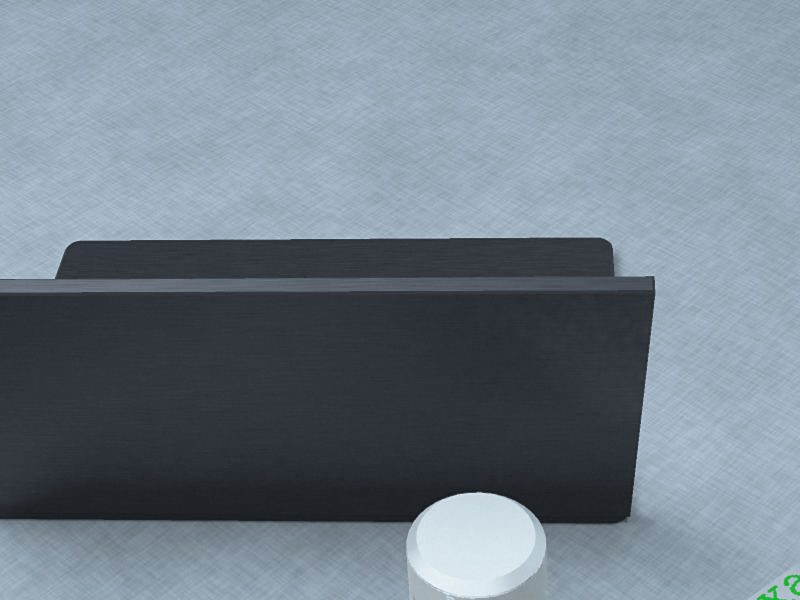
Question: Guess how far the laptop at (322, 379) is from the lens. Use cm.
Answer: The depth is 69.8 centimetres.

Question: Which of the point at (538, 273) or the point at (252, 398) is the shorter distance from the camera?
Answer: The point at (252, 398) is closer.

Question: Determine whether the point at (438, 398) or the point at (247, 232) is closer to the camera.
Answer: the point at (438, 398)

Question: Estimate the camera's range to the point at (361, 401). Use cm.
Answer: It's roughly 71.3 centimetres from the lens.

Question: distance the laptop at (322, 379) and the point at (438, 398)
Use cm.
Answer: About 5.1 centimetres.

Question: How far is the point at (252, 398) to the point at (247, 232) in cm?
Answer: Looks like 31.0 centimetres.

